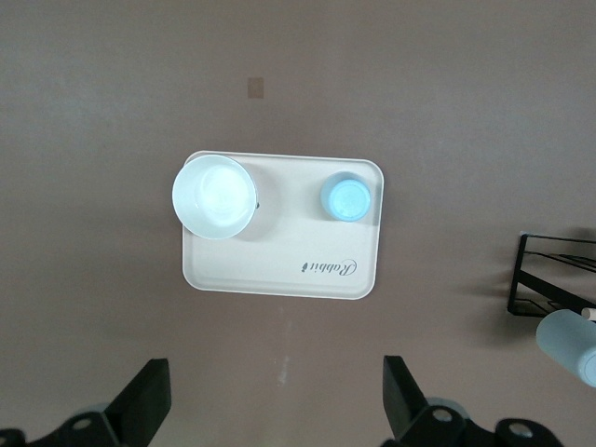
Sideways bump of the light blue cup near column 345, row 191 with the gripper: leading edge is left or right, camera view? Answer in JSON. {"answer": "right"}
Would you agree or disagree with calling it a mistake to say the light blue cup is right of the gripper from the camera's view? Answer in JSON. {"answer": "disagree"}
